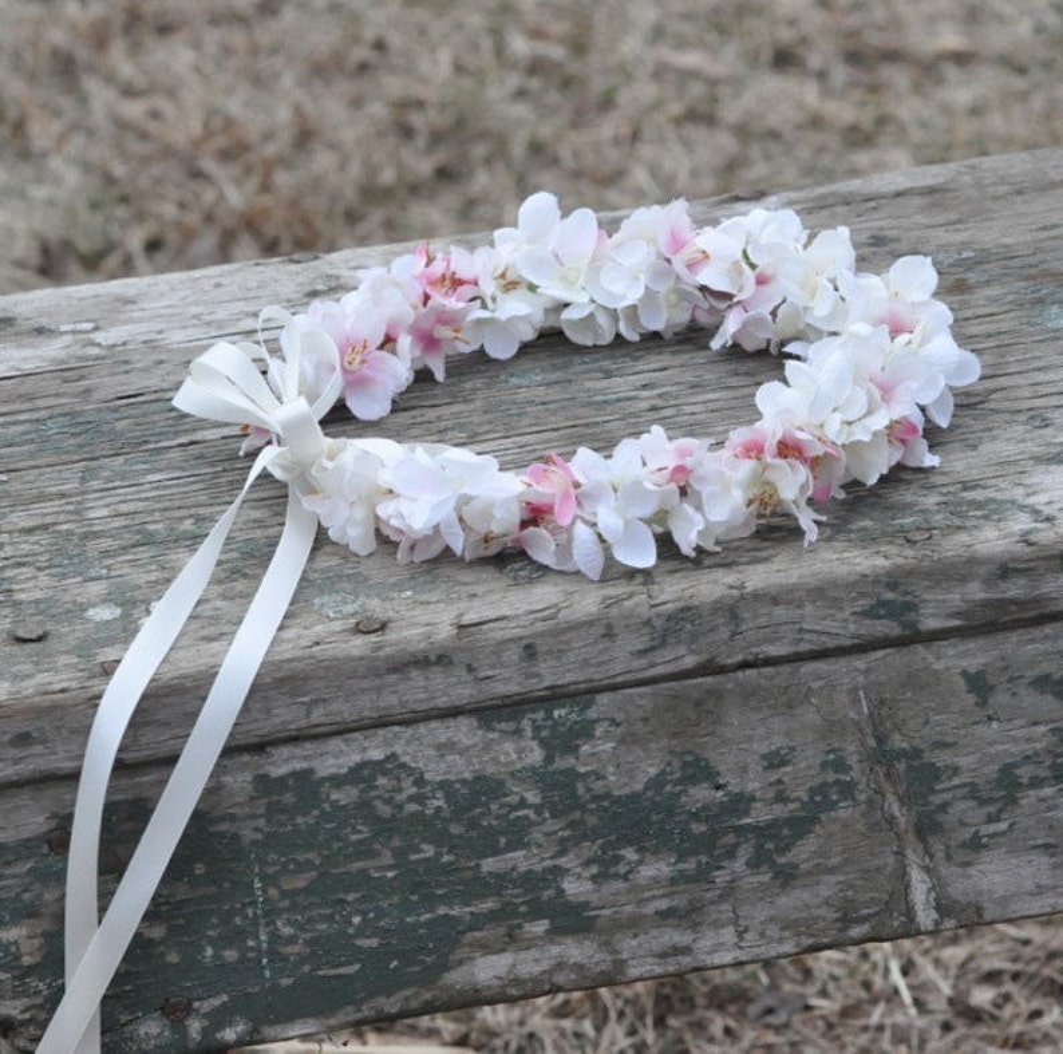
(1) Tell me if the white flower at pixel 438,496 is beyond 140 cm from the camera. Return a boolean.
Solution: False
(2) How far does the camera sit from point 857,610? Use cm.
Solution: 68.0 cm.
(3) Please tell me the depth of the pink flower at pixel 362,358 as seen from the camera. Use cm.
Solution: 76.3 cm.
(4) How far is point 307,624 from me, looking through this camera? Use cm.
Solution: 67.9 cm.
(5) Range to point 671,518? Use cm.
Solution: 69.5 cm.
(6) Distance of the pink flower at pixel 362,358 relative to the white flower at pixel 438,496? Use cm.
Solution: 9.1 cm.
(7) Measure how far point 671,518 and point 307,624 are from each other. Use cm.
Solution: 10.0 cm.
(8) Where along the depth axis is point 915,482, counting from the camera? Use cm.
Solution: 71.8 cm.
